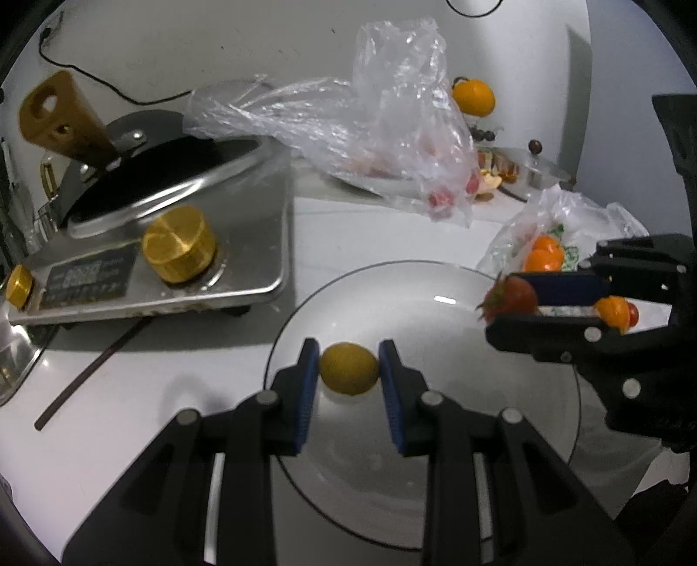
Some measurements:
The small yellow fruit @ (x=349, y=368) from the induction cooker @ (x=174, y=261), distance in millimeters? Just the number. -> 94
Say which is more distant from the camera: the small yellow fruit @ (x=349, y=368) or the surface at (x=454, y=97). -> surface at (x=454, y=97)
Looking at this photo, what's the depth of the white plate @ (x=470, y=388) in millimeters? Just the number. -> 137
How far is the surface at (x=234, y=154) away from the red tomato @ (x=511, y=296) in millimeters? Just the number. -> 272
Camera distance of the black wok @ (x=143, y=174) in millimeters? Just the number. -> 193
